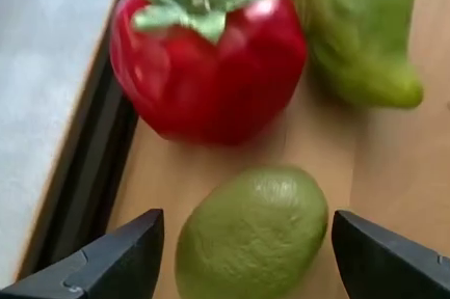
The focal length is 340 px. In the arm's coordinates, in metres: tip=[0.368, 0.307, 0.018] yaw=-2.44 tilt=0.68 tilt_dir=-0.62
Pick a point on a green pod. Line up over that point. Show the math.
Green pod: at (353, 5)
Going straight down, the gripper lands at: (252, 222)
Gap right in the picture: about 0.037 m
Gap up in the picture: about 0.070 m
Picture right, in the arm's axes = (cos(yaw), sin(yaw)) = (cos(-2.44), sin(-2.44)) = (-0.764, -0.645)
Picture up, in the arm's axes = (-sin(yaw), cos(yaw)) = (0.645, -0.764)
Move = gap right * picture right + gap up * picture up = 0.037 * (-0.764, -0.645) + 0.070 * (0.645, -0.764) = (0.017, -0.077) m
Goal = tip + move = (0.368, 0.307) + (0.017, -0.077) = (0.385, 0.230) m
Distance to move = sqrt(0.017^2 + (-0.077)^2) = 0.079 m
Lined up already (within 0.02 m)? 0.079 >= 0.02, so no
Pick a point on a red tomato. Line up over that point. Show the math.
Red tomato: at (210, 91)
Going straight down, the gripper lands at: (252, 222)
Gap right in the picture: about -0.009 m
Gap up in the picture: about 0.035 m
Picture right, in the arm's axes = (cos(yaw), sin(yaw)) = (cos(-2.44), sin(-2.44)) = (-0.764, -0.645)
Picture up, in the arm's axes = (-sin(yaw), cos(yaw)) = (0.645, -0.764)
Move = gap right * picture right + gap up * picture up = -0.009 * (-0.764, -0.645) + 0.035 * (0.645, -0.764) = (0.029, -0.021) m
Goal = tip + move = (0.368, 0.307) + (0.029, -0.021) = (0.397, 0.286) m
Distance to move = sqrt(0.029^2 + (-0.021)^2) = 0.036 m
Lined up already (within 0.02 m)? 0.036 >= 0.02, so no
